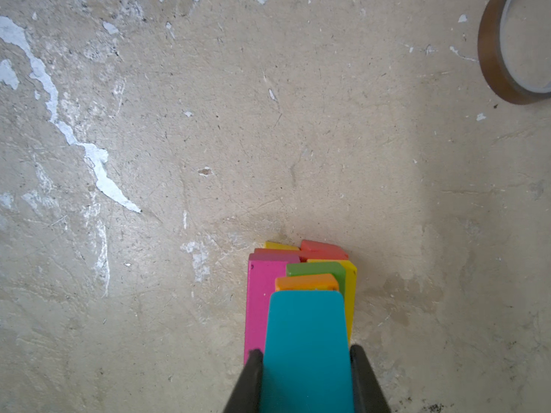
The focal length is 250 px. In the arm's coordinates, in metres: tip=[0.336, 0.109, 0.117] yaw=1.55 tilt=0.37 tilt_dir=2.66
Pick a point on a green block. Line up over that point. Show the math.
Green block: pixel (328, 265)
Going straight down, the gripper lands at: (273, 271)
Gap right in the image ≈ 0.025 m
Gap up in the image ≈ 0.022 m
Image right, in the arm's axes = (cos(yaw), sin(yaw)) = (cos(1.55), sin(1.55)) = (0.021, 1.000)
Image up, in the arm's axes = (-sin(yaw), cos(yaw)) = (-1.000, 0.021)
Move = gap right × image right + gap up × image up = 0.025 × (0.021, 1.000) + 0.022 × (-1.000, 0.021) = (-0.021, 0.025) m
Goal = tip + move = (0.336, 0.109) + (-0.021, 0.025) = (0.315, 0.134) m
Distance to move = √((-0.021)² + 0.025²) = 0.033 m
Lined up before moving (within 0.02 m)? 0.033 ≥ 0.02, so no
